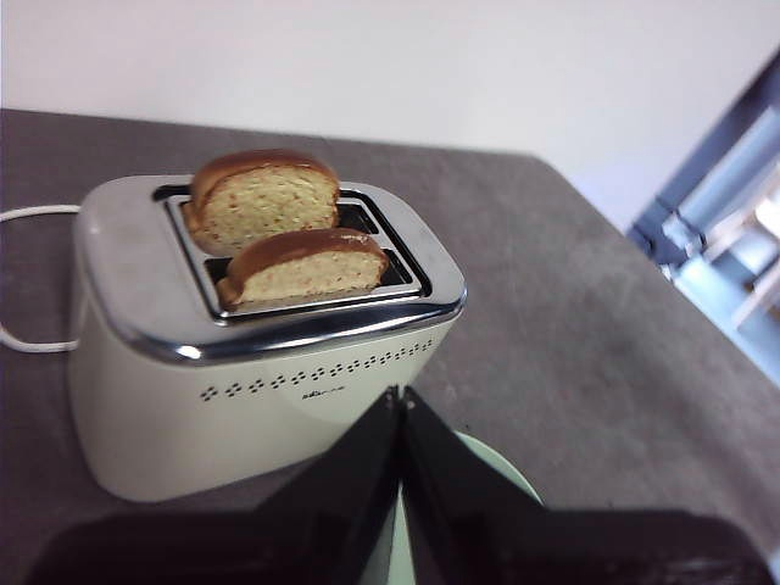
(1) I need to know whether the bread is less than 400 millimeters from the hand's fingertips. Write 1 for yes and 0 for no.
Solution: 1
